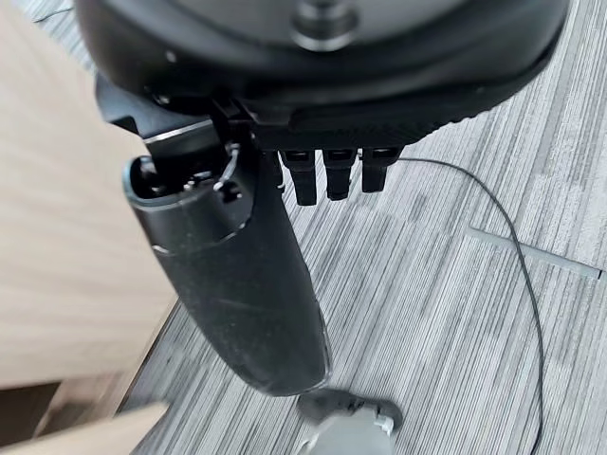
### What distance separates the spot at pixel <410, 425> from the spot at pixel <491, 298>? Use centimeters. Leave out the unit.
27.8

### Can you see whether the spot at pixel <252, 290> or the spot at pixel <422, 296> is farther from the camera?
spot at pixel <422, 296>

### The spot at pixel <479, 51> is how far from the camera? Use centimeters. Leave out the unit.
4.8

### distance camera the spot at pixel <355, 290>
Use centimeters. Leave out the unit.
58.5

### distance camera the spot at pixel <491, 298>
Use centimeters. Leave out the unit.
55.0

